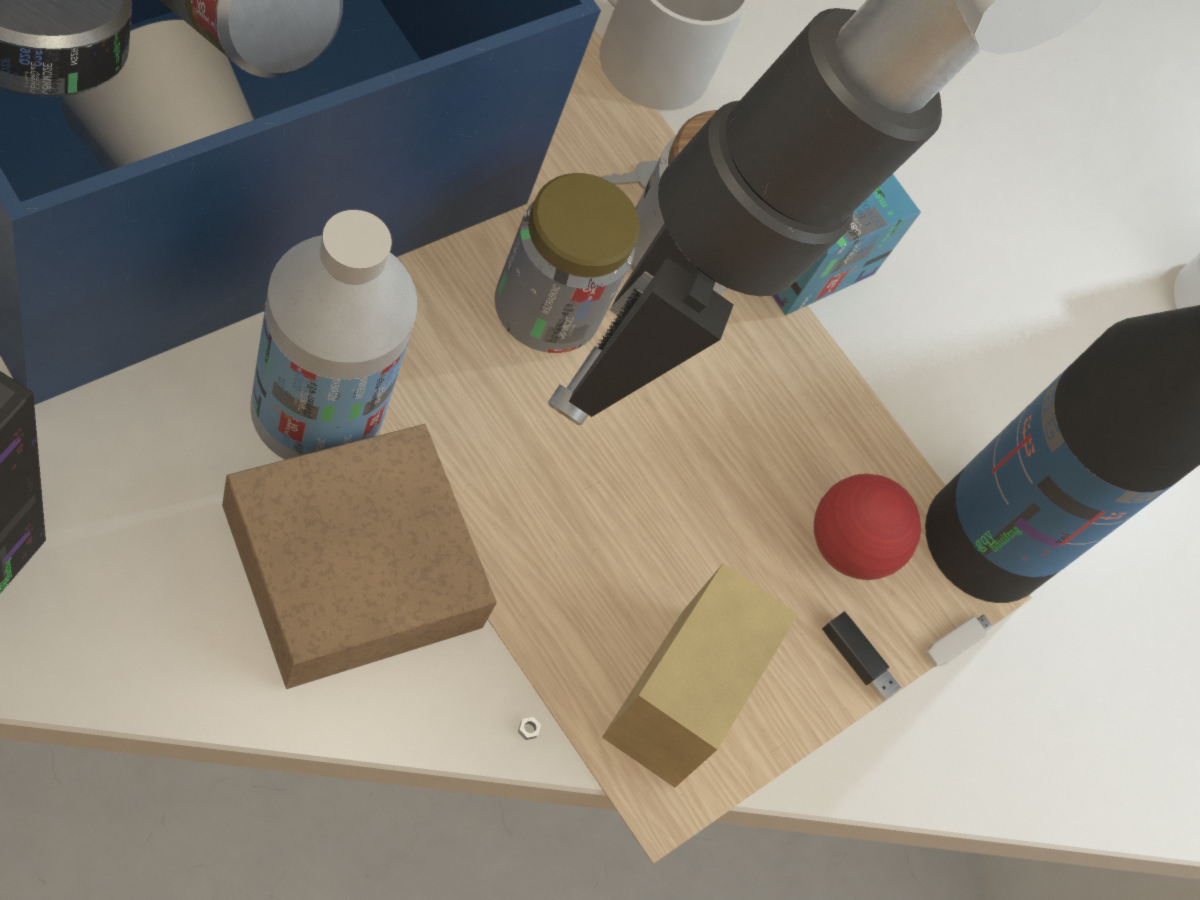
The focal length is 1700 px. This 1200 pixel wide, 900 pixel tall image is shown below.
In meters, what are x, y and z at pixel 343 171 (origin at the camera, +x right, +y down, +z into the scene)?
(-0.124, -0.135, 0.823)

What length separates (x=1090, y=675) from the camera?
937 mm

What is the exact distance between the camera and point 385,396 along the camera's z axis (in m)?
0.834

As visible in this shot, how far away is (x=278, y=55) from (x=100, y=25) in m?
0.082

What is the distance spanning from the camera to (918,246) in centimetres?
103.9

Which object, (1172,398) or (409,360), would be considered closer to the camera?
(1172,398)

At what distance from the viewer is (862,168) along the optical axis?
625mm

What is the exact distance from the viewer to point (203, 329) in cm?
88.3

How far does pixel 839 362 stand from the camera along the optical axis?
38.77 inches

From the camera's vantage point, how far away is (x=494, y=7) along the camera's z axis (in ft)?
2.959

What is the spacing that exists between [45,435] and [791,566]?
1.286 feet

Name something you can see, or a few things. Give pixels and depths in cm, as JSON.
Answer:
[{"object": "block", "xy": [700, 676], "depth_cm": 80.1}, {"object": "jar", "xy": [567, 262], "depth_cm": 85.7}]

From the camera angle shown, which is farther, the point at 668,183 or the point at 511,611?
the point at 511,611

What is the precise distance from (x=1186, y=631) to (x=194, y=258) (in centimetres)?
58.1

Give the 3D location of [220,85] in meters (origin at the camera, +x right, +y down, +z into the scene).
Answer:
(-0.192, -0.185, 0.862)

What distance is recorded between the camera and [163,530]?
84.0cm

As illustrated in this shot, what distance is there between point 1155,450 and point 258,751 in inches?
17.30

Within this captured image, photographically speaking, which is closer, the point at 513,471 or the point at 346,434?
the point at 346,434
